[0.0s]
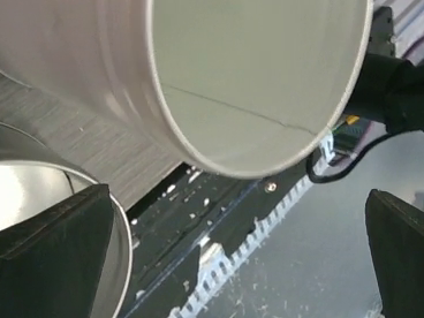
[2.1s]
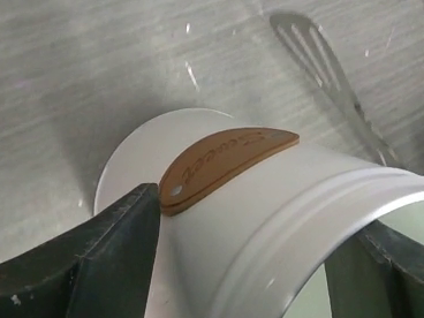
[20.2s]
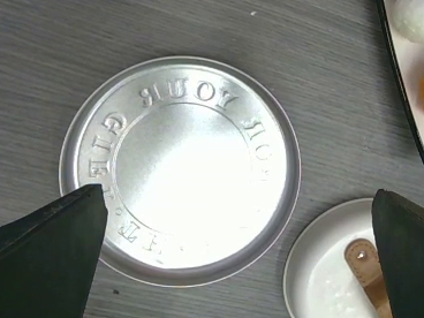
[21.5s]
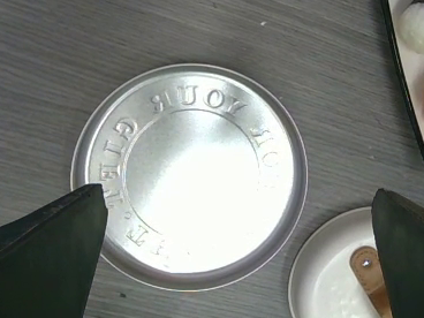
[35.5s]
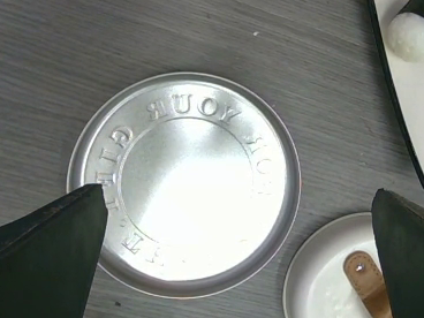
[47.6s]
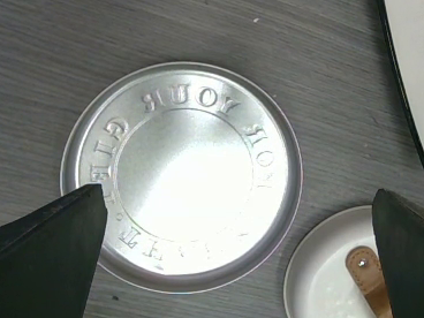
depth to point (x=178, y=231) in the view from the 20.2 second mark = 0.283m
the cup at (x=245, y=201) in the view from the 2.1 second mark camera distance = 0.122m
